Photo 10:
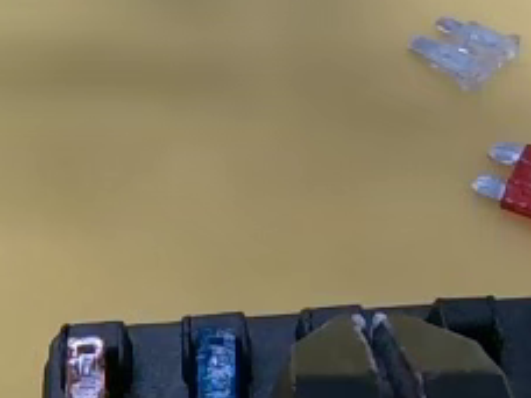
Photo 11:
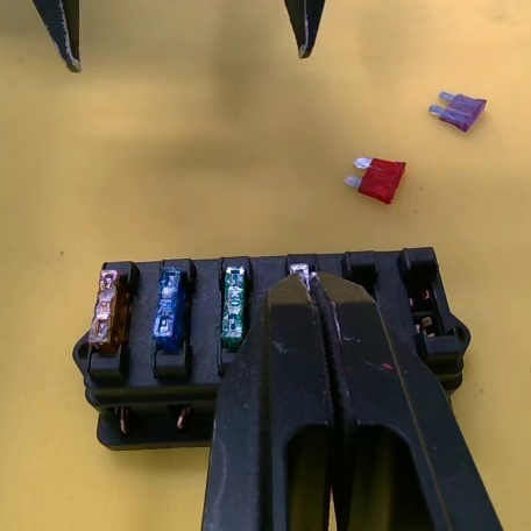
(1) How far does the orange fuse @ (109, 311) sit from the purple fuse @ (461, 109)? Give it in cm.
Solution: I'd say 14.8 cm.
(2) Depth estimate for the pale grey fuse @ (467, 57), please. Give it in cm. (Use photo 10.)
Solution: Depth: 18.5 cm.
